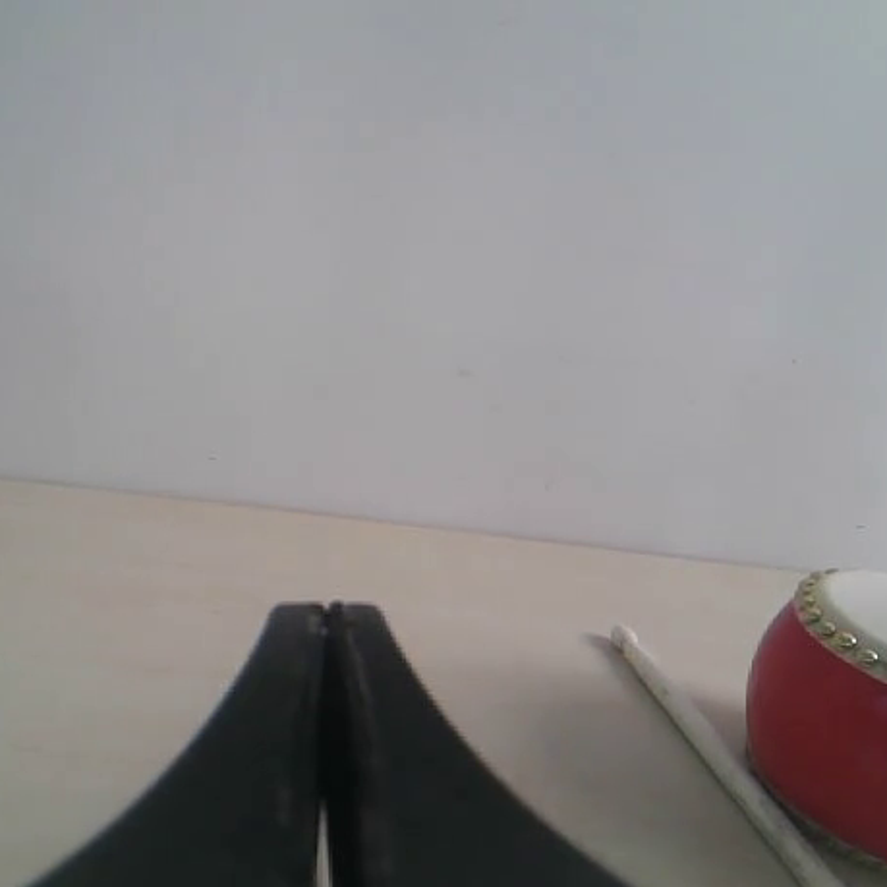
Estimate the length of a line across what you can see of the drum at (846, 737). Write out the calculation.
Physical size ≈ 12.5 cm
Edge pixels: (846, 571), (846, 851)
Size in pixels = 851 - 571 = 280 px
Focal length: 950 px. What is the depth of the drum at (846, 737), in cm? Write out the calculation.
Depth = focal length * physical size / size in pixels = 950 * 12.5 / 280 = 42.4 cm
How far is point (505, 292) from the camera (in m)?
0.66
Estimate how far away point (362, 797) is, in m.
0.08
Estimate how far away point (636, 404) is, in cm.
69.8
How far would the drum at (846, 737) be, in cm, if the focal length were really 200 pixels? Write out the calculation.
Depth = focal length * physical size / size in pixels = 200 * 12.5 / 280 = 8.9 cm
